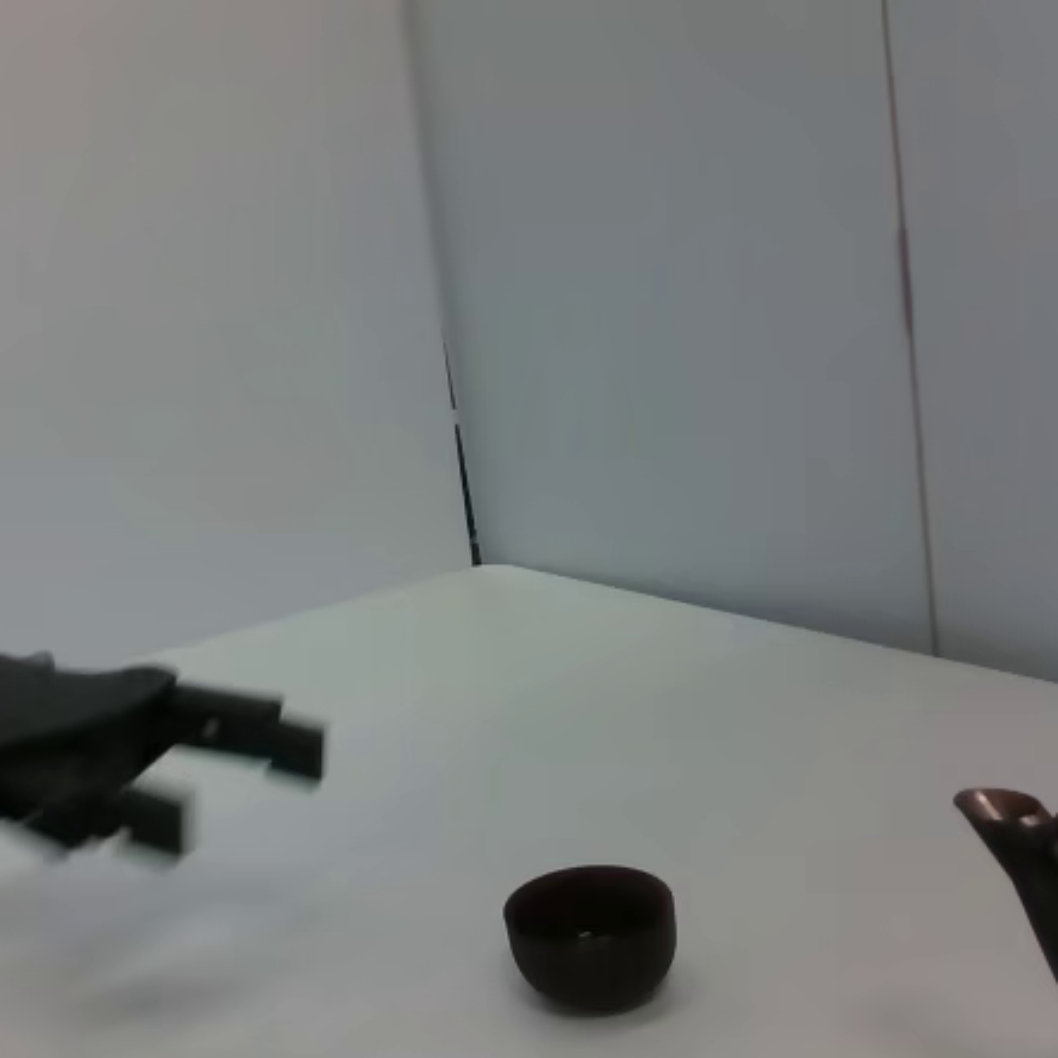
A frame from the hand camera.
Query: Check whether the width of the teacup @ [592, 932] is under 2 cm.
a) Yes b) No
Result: b)
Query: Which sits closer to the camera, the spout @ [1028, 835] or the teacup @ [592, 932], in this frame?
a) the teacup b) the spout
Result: b)
